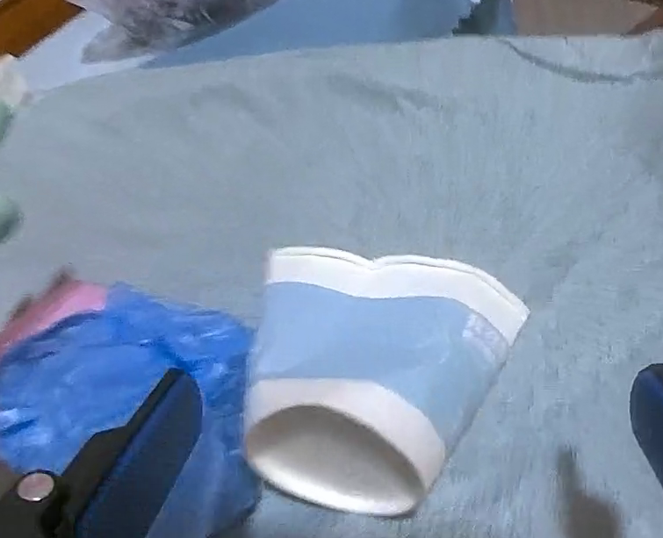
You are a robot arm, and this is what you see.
Query: I want to know how far the spot at pixel <529, 326> is from the camera. In millimetres, please. Number only.
Result: 178
Query: From the camera's point of view, is the spot at pixel <103, 88> or the spot at pixel <105, 534> farther away?
Result: spot at pixel <103, 88>
Query: What depth does the camera see the spot at pixel <616, 507> at? In millimetres, please. Number only.
Result: 128
Query: Can you tell if the spot at pixel <144, 344> is closer to the camera than the spot at pixel <655, 390>? (yes/no)
Result: no
Query: What depth does the camera see the spot at pixel <612, 190> at? In millimetres, please. Number only.
Result: 208
